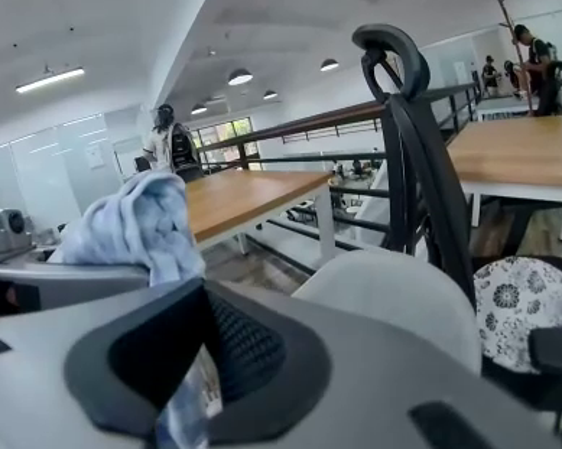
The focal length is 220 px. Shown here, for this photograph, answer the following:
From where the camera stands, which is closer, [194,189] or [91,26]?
[194,189]

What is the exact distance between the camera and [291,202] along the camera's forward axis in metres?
0.817

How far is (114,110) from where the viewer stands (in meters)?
2.979

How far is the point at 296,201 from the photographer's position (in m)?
0.836

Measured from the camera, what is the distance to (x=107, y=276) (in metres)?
0.108

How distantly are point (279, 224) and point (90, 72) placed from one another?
14.867 ft

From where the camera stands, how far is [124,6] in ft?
5.215

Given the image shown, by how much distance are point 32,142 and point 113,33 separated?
2.628 meters

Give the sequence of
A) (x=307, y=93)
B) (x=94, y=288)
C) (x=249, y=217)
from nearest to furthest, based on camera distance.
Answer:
(x=94, y=288) < (x=249, y=217) < (x=307, y=93)

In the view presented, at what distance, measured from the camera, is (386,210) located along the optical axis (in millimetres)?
3999

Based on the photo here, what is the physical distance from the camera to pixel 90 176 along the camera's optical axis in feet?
9.950

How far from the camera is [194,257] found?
0.503ft

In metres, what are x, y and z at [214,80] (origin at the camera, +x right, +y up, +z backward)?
(-1.520, 3.666, -4.577)

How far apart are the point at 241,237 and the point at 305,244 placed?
51.1 centimetres

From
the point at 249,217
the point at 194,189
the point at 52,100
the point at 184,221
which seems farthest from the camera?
the point at 52,100

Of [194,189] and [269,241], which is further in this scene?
[269,241]

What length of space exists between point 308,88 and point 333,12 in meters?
2.434

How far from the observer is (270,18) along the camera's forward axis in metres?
3.200

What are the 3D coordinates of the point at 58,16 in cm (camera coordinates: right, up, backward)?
(-283.4, 277.8, -103.2)

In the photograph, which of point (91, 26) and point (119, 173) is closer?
point (91, 26)

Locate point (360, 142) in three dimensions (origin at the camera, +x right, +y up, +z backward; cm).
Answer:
(215.7, 204.0, -557.5)

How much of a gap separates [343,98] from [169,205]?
6.655m

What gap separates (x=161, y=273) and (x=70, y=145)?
4740mm
